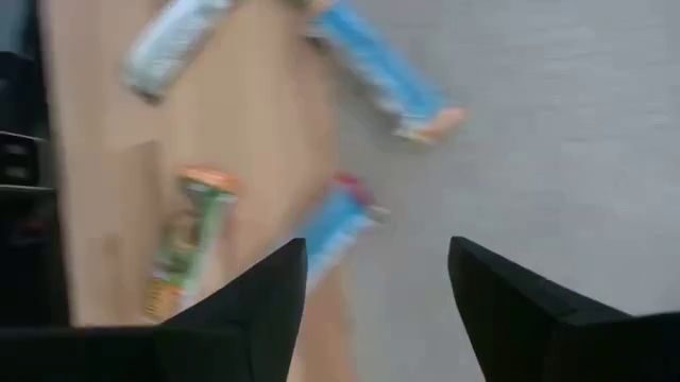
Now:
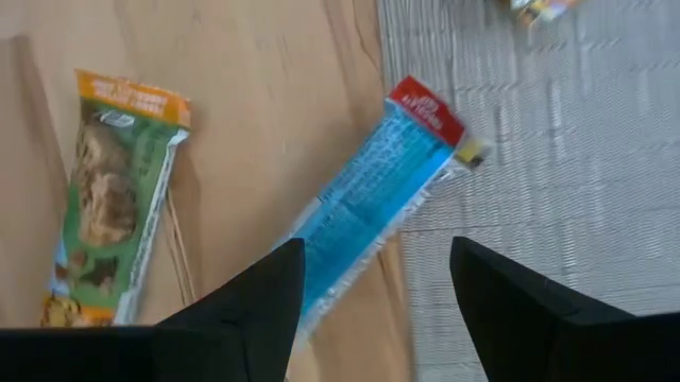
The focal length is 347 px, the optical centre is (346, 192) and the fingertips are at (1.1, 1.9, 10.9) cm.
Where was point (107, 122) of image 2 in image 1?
[193, 189]
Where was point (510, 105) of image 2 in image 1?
[403, 189]
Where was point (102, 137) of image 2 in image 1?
[191, 197]
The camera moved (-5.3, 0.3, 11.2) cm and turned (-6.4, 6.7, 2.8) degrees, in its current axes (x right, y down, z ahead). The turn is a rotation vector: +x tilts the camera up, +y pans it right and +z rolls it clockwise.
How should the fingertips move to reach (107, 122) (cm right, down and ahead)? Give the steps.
Same point in image 1: (193, 189)
Lens distortion: small
Corrected for the turn = (193, 189) rotated by (6.4, -6.7, -2.8) degrees = (140, 158)
Shift in y = 158 - 122 = 36 px
Pixels from centre = 158 - 192 = -34 px
Depth = (focal length · move down - pixels from centre · move ahead) / shift = (347 · 0.3 - (-34) · 11.2) / 36 = (104.1 - (-380.8)) / 36 = 484.9 / 36 = 13.5 cm
Right of the camera = (x - centre x) · depth / focal length = (107 - 346) · 13.5 / 347 = -9.3 cm
Down from the camera = (y - centre y) · depth / focal length = (122 - 192) · 13.5 / 347 = -2.7 cm
From the fingertips = (right, down, depth) - fingertips = (-9.3, -2.7, 13.5) - (1.1, 1.9, 10.9) = (-10.4, -4.6, 2.6) cm
Between the fingers? no
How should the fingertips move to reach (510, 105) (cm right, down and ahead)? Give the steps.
Same point in image 1: (403, 189)
Lens distortion: small
Corrected for the turn = (403, 189) rotated by (6.4, -6.7, -2.8) degrees = (361, 148)
Shift in x = 361 - 510 = -149 px
Pixels from centre = 361 - 346 = 15 px
Depth = (focal length · move right - pixels from centre · move ahead) / shift = (347 · (-5.3) - 15 · 11.2) / (-149) = (-1839.1 - 168) / (-149) = -2007.1 / (-149) = 13.5 cm
Right of the camera = (x - centre x) · depth / focal length = (510 - 346) · 13.5 / 347 = 6.4 cm
Down from the camera = (y - centre y) · depth / focal length = (105 - 192) · 13.5 / 347 = -3.4 cm
From the fingertips = (right, down, depth) - fingertips = (6.4, -3.4, 13.5) - (1.1, 1.9, 10.9) = (5.3, -5.3, 2.6) cm
Between the fingers? no
